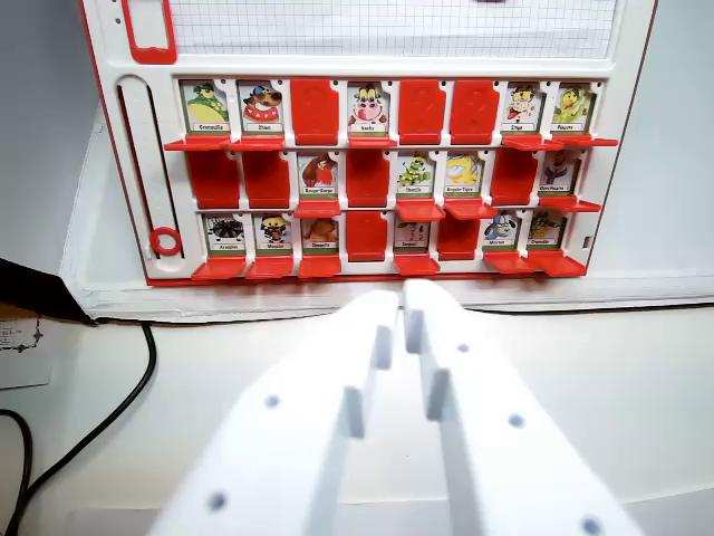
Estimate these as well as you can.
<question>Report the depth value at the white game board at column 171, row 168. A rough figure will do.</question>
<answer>Around 9 in</answer>
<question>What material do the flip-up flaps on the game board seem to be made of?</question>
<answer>Red plastic</answer>
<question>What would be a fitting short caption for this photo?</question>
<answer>Gripper facing an animal card game</answer>
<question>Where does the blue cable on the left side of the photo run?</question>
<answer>The cable there is black, not blue.</answer>
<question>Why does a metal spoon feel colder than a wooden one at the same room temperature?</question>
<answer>Metal conducts heat away from your hand faster than wood does.</answer>
